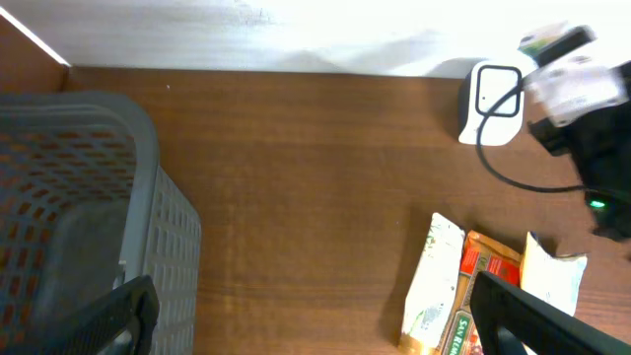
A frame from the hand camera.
Q: teleop check: sideways distance from claw to the packet at (432, 287), in cm?
A: right: 17.1
Q: If I'm looking through this camera, how far away is the packet at (432, 287), in cm? Just the number.
A: 47.2
